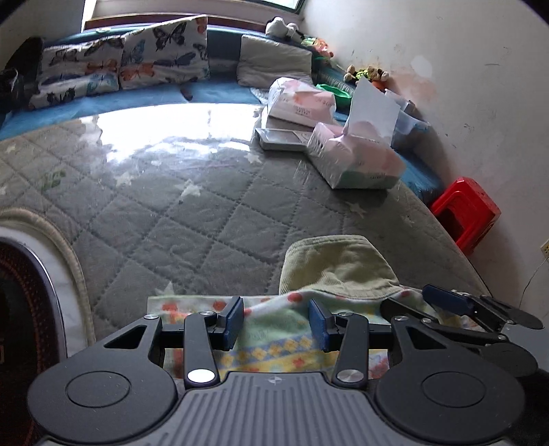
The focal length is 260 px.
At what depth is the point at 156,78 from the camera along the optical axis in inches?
46.32

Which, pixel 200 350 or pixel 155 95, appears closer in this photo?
pixel 200 350

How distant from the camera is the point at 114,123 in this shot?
0.936ft

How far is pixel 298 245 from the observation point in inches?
8.36

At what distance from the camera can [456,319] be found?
0.209 metres

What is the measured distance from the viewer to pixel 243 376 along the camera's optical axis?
0.061 meters

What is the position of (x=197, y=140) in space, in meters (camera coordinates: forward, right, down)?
(0.302, -0.103, -0.131)

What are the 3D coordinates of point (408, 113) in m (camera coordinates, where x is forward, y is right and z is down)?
(1.299, 0.827, -0.803)

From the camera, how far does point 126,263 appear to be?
0.563ft

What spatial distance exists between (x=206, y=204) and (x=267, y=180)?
3.34 inches

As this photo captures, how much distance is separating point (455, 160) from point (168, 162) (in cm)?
165.1

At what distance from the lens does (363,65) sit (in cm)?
162.5

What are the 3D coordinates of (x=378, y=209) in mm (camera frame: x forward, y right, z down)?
(320, 137, -42)

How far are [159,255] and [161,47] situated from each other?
1.641 metres

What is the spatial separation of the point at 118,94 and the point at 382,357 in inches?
61.53

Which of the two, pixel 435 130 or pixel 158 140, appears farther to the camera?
pixel 435 130

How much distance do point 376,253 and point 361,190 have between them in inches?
5.47

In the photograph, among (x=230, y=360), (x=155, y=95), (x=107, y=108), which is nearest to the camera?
(x=230, y=360)

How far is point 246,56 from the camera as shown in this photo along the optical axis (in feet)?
4.794

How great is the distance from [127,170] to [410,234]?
13.93 inches

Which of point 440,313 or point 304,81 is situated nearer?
point 440,313

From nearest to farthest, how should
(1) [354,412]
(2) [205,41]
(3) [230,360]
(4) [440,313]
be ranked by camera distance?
(1) [354,412] < (3) [230,360] < (4) [440,313] < (2) [205,41]

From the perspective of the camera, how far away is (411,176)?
1189 mm
